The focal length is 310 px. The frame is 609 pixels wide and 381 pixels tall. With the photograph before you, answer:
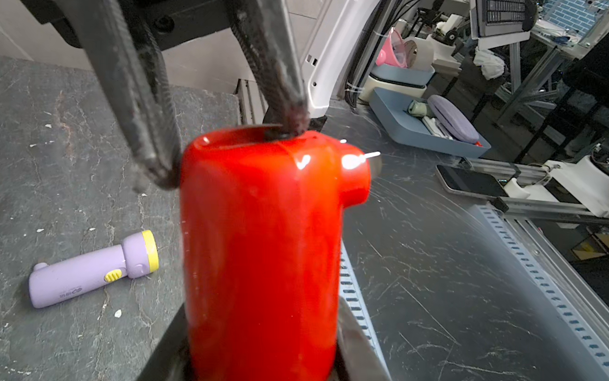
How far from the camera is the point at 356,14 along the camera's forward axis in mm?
356

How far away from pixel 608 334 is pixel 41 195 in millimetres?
841

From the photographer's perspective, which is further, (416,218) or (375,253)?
(416,218)

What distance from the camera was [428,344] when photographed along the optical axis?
1.458 feet

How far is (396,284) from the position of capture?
490mm

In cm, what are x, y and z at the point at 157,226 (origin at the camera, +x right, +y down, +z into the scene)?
(-20.1, 4.5, 40.9)

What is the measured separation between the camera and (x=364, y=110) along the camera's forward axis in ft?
2.74

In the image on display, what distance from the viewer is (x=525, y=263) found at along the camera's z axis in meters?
0.62

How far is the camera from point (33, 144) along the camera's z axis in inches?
16.30

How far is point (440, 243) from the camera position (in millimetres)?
578

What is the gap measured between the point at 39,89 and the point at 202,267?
0.65m

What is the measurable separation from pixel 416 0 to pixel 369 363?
0.78 meters

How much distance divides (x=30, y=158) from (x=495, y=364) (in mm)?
677

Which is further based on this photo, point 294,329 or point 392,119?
point 392,119

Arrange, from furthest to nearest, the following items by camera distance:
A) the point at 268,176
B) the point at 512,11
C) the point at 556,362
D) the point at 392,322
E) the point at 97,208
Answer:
1. the point at 512,11
2. the point at 556,362
3. the point at 392,322
4. the point at 97,208
5. the point at 268,176

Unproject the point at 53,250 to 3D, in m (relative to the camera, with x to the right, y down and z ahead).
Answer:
(-0.294, 0.067, 0.340)

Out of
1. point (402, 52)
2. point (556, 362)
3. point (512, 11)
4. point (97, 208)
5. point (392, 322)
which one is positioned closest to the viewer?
point (97, 208)

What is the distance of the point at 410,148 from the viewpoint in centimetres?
77.2

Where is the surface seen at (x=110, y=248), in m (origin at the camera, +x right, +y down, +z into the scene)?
(-0.220, 0.061, 0.336)

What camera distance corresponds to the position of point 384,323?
0.44m

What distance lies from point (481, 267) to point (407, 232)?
12.4 cm

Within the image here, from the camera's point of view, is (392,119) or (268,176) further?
(392,119)

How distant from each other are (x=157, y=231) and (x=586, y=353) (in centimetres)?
61.5
